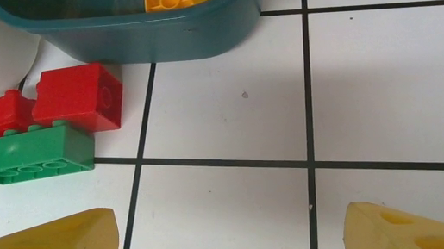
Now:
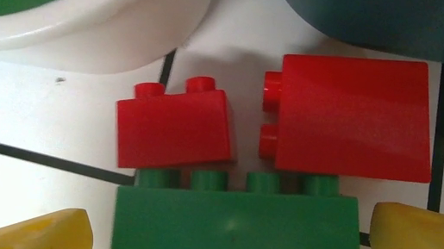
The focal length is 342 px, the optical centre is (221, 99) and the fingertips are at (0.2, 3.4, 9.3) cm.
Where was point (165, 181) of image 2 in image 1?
out of view
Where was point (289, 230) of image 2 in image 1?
[35, 144]
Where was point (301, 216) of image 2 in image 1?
[41, 137]
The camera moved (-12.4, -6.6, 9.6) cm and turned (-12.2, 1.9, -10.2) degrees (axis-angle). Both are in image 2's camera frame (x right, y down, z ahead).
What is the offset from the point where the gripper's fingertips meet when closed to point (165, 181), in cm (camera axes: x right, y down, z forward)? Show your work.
Same point in image 1: out of view, so can't triangulate
Depth by eye ≈ 9.6 cm
Right of the camera = (x − centre x) × depth / focal length = (165 − 221) × 9.6 / 342 = -1.6 cm
Down from the camera = (y − centre y) × depth / focal length = (181 − 99) × 9.6 / 342 = 2.3 cm
From the fingertips = (right, down, depth) − fingertips = (-1.6, 2.3, 9.6) − (0.2, 3.4, 9.3) = (-1.8, -1.1, 0.3) cm
Would the fingertips close on that exact spot? maybe
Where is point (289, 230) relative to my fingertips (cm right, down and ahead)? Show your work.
Same point in image 1: (35, 144)
Lens distortion: small
Corrected for the turn = (35, 144) rotated by (12.2, -1.9, 10.2) degrees = (20, 36)
Parallax in x = 20 − 289 = -269 px
Pixels from centre = 20 − 221 = -201 px
Depth = (focal length × move right − pixels from centre × move ahead) / parallax = (342 × (-12.4) − (-201) × 9.6) / (-269) = (-4240.8 − (-1929.6)) / (-269) = -2311.2 / (-269) = 8.6 cm
Right of the camera = (x − centre x) × depth / focal length = (289 − 221) × 8.6 / 342 = 1.7 cm
Down from the camera = (y − centre y) × depth / focal length = (230 − 99) × 8.6 / 342 = 3.3 cm
From the fingertips = (right, down, depth) − fingertips = (1.7, 3.3, 8.6) − (0.2, 3.4, 9.3) = (1.5, -0.1, -0.7) cm
Would the fingertips close on that exact spot? yes
